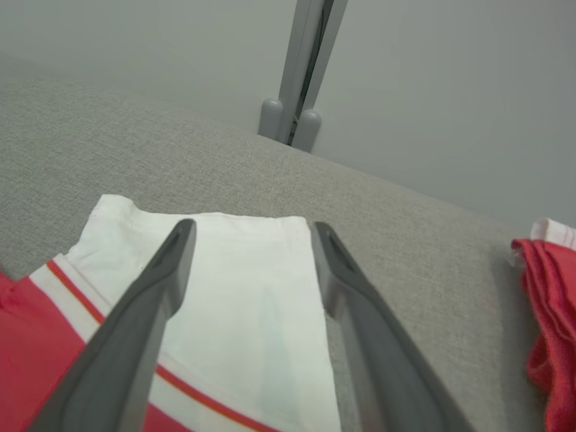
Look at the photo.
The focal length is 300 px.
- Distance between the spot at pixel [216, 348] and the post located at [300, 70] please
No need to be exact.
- 464 mm
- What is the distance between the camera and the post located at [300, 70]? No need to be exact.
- 485 mm
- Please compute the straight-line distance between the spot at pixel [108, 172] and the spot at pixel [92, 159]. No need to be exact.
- 19 mm
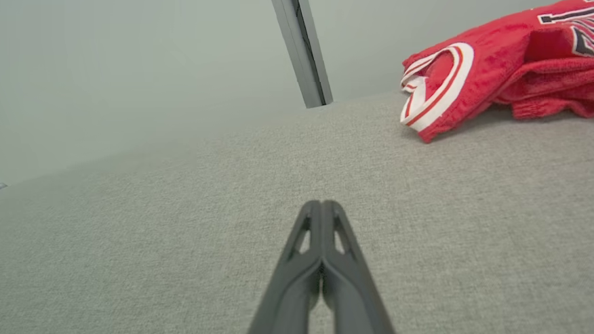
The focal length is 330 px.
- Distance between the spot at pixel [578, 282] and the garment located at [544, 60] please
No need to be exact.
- 178 mm
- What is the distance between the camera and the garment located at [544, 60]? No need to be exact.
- 247 mm
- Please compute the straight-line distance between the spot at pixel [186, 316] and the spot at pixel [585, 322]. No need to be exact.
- 217 mm
